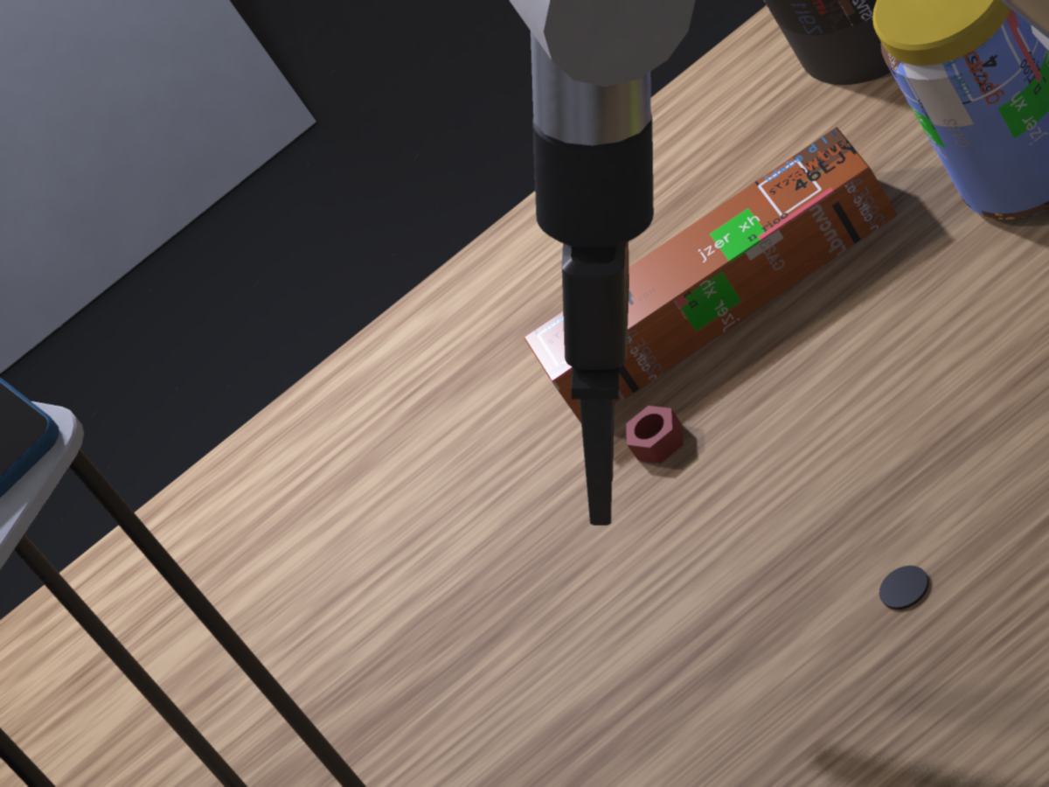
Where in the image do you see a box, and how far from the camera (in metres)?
[734,261], 1.968 metres

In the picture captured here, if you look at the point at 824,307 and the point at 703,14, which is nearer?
the point at 824,307

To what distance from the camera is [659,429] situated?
1.967 metres

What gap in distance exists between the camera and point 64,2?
10.305 ft

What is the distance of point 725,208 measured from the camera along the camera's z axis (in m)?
1.995

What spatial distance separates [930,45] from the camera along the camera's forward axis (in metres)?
1.859

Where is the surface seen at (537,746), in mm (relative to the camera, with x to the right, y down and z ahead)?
(6, 173, 1864)

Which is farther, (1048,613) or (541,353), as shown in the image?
(541,353)

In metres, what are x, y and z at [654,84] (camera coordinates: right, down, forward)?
(0.107, -0.255, 3.139)

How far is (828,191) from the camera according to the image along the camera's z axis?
1.967m

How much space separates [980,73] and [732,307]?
0.199 metres

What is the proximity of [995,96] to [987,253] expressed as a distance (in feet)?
0.320

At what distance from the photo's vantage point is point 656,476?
6.388ft

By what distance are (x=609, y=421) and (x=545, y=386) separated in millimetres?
300

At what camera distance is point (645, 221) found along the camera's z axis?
1.697 meters

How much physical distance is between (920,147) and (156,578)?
47.5cm

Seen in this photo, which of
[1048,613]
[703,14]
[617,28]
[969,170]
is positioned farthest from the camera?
[703,14]

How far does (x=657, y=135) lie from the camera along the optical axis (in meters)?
2.121

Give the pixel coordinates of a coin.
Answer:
[904, 587]
